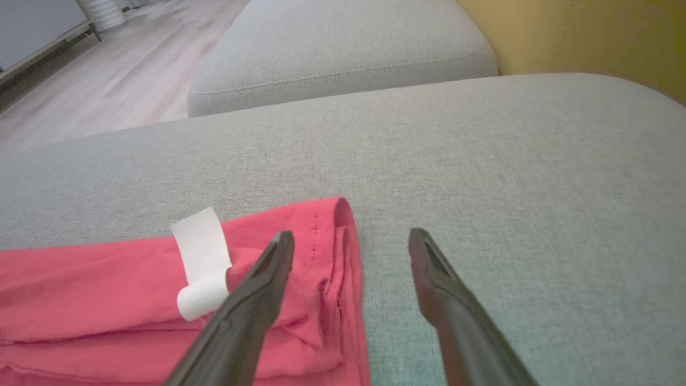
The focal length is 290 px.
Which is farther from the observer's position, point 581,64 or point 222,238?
point 581,64

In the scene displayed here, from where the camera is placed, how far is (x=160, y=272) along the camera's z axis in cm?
16.2

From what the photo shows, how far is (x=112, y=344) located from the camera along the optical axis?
0.143 metres

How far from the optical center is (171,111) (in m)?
1.239

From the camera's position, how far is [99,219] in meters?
0.230

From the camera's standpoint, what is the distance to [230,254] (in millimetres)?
147

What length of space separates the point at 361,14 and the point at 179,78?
128.8cm

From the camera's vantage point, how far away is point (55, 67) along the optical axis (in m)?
2.082

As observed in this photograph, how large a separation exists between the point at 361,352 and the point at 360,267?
46 millimetres

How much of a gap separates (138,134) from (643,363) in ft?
1.532

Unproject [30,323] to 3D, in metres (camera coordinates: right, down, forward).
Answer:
(-0.177, 0.073, 0.152)

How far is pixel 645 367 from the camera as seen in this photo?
117 millimetres

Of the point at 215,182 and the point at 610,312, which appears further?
the point at 215,182

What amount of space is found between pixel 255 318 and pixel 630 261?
0.200 meters

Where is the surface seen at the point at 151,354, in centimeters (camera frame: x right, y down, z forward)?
(-9.6, 8.1, 13.8)

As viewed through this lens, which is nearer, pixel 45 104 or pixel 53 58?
pixel 45 104

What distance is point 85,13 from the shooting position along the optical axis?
226.2cm

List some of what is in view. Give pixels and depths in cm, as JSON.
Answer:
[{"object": "red hem", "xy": [328, 257], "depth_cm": 15.3}, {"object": "tag", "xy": [202, 263], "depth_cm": 14.3}]
